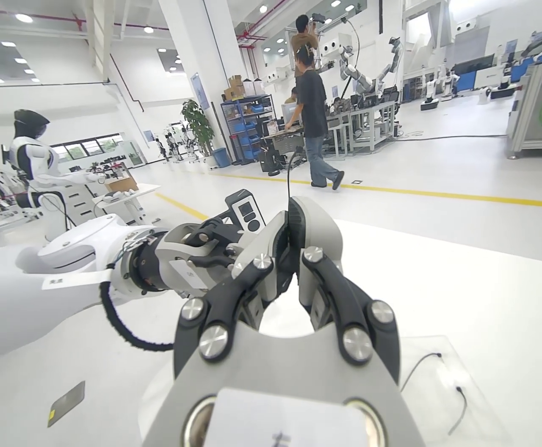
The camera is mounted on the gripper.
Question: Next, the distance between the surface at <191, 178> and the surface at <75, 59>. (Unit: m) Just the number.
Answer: 4.79

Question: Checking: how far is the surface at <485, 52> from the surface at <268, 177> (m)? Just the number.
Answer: 5.97

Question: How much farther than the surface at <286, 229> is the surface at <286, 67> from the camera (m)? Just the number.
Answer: 5.70

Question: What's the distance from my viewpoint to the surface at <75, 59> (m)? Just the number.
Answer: 5.17

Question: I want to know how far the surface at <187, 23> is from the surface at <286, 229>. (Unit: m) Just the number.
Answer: 5.77

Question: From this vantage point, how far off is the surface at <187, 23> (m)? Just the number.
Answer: 3.89

